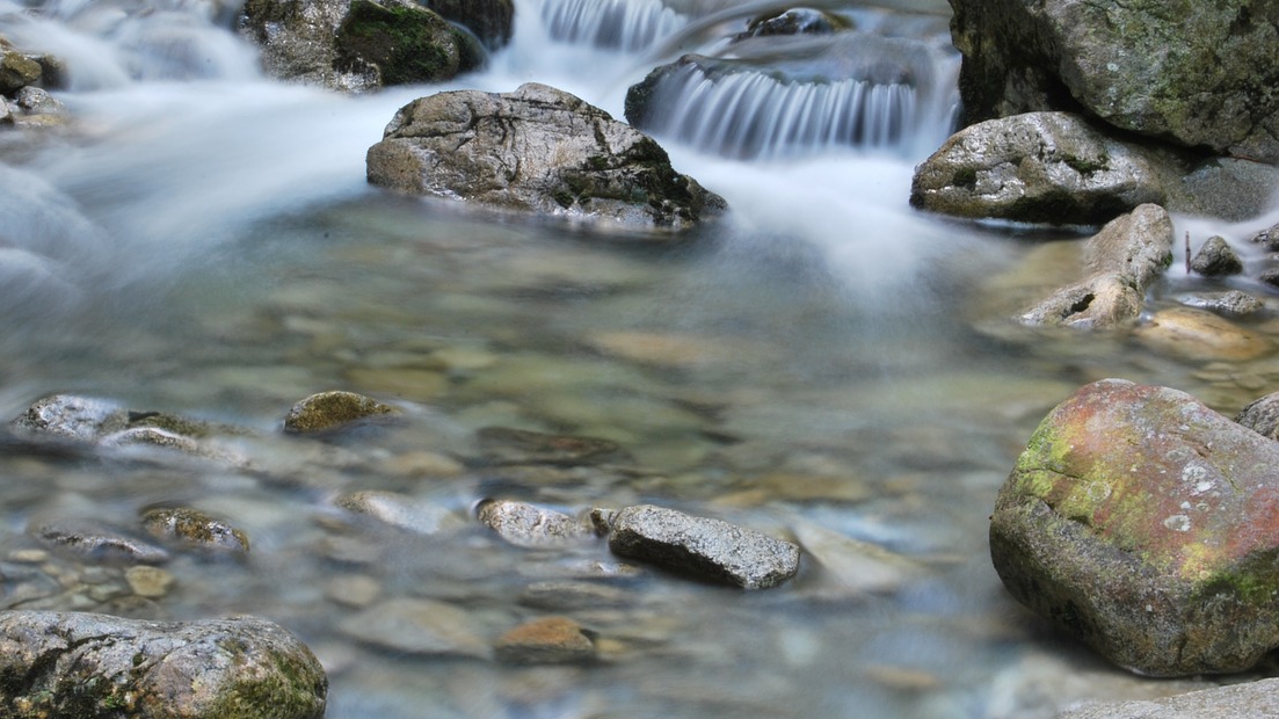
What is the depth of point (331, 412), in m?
4.574
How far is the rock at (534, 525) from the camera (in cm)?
402.0
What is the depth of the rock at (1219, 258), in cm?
626.6
